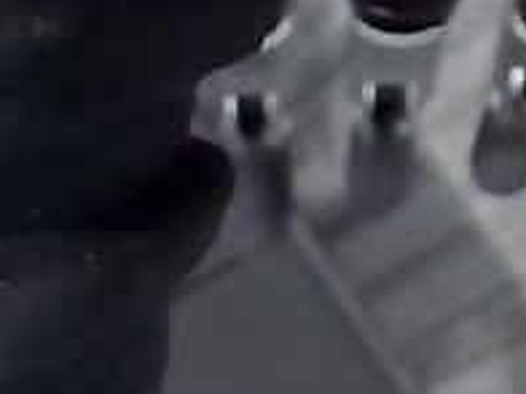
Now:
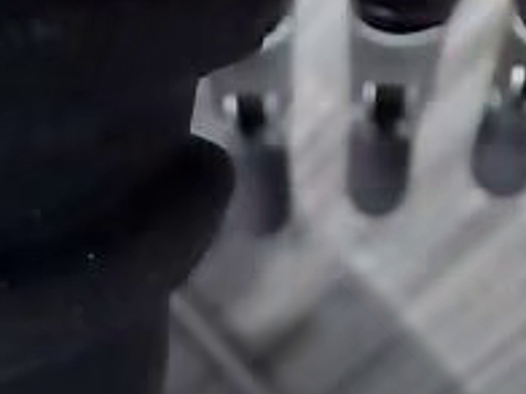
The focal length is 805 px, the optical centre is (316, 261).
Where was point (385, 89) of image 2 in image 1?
on the gripper
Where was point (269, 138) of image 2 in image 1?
on the gripper
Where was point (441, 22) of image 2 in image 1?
on the gripper
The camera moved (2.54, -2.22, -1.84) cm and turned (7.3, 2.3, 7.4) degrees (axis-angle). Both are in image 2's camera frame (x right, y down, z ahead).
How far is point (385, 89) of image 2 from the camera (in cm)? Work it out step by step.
In image 1: it moves with the camera, so can't triangulate
Depth by eye ≈ 15.5 cm
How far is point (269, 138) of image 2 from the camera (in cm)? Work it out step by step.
In image 1: it moves with the camera, so can't triangulate
Depth by eye ≈ 16.2 cm
